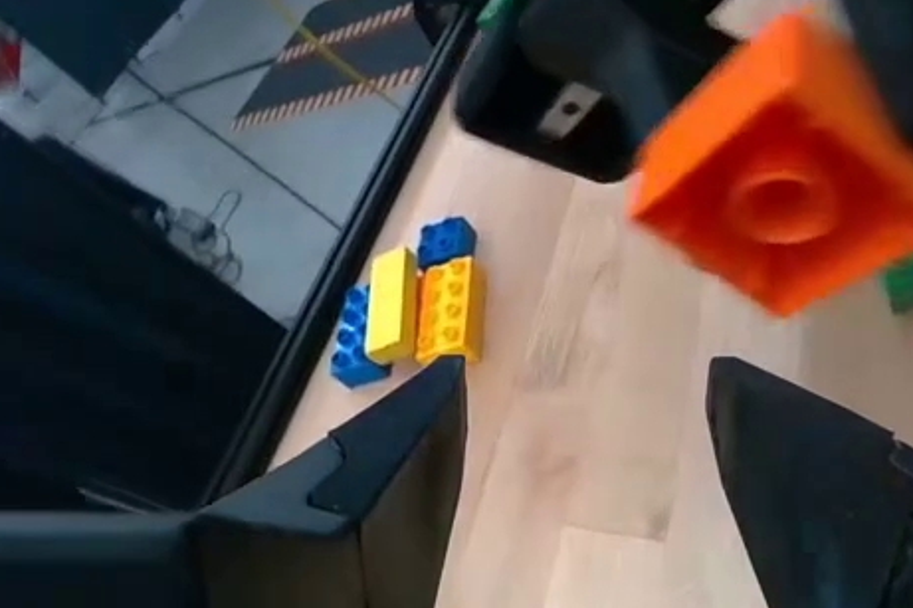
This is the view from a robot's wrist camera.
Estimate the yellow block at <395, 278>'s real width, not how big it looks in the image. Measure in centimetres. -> That'd be about 2.8 centimetres.
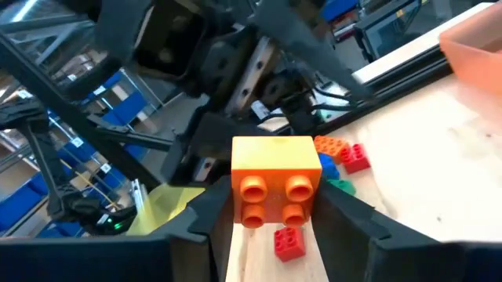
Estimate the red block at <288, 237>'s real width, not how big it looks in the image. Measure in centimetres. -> That'd be about 3.5 centimetres.
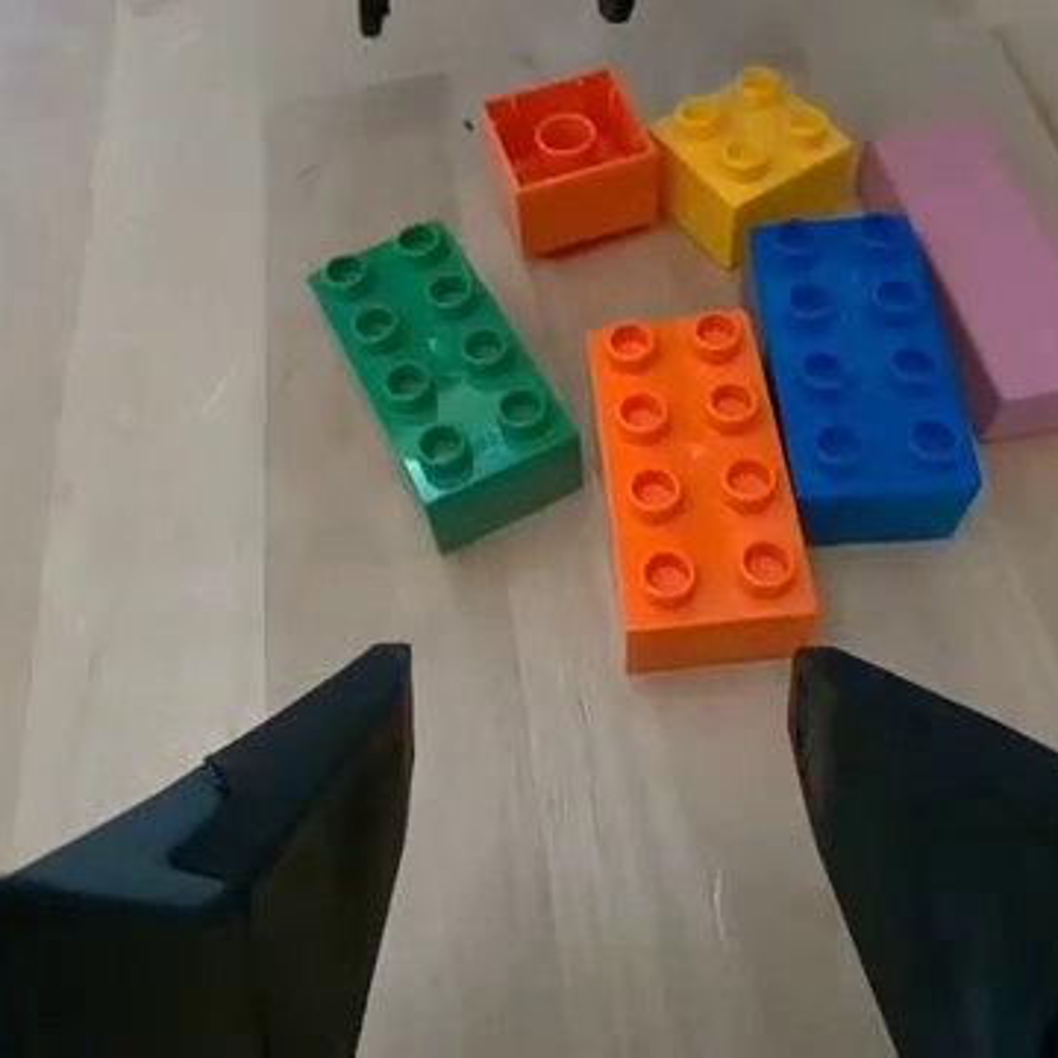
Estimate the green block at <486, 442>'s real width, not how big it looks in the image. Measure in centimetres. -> That'd be about 3.0 centimetres.
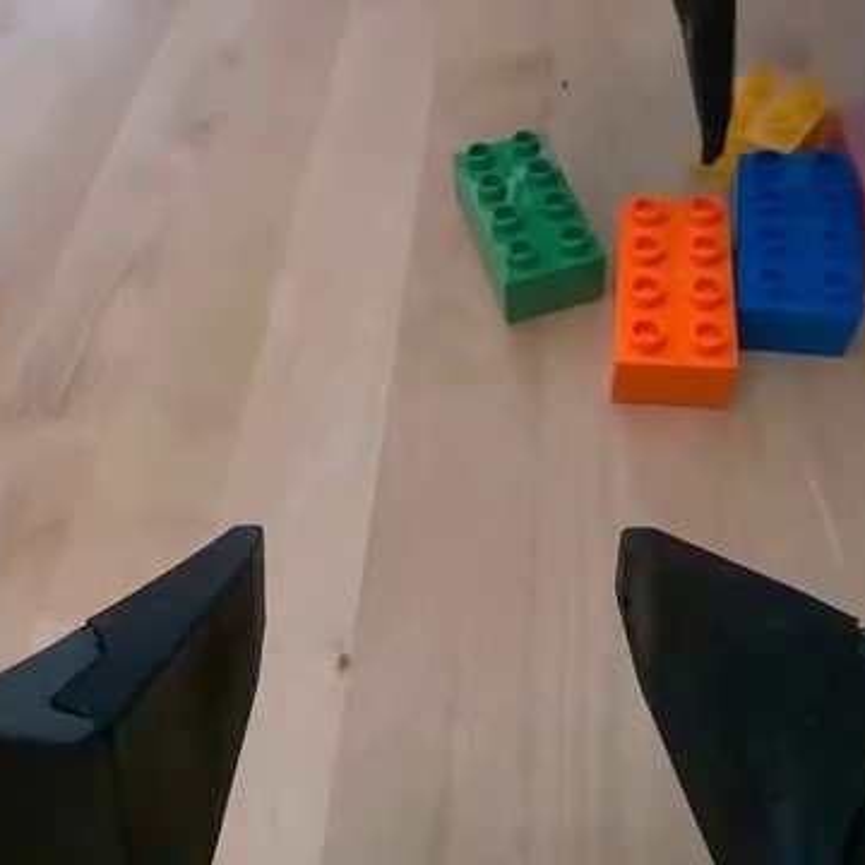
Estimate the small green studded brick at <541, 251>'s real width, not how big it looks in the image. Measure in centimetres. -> That'd be about 3.2 centimetres.
